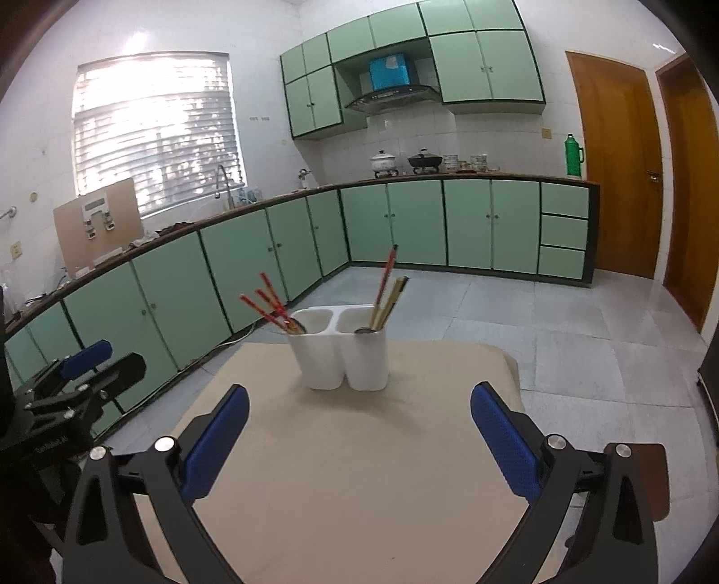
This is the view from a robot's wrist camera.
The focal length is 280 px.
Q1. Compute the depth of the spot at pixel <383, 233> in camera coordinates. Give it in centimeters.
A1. 233.3 centimeters

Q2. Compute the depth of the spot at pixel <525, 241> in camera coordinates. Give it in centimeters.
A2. 170.9 centimeters

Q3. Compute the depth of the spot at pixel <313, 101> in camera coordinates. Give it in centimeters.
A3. 208.8 centimeters

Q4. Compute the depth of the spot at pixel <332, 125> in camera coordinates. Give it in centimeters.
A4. 214.3 centimeters

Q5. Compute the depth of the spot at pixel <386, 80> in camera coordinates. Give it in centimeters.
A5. 181.2 centimeters

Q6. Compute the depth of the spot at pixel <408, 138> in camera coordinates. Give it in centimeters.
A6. 228.4 centimeters

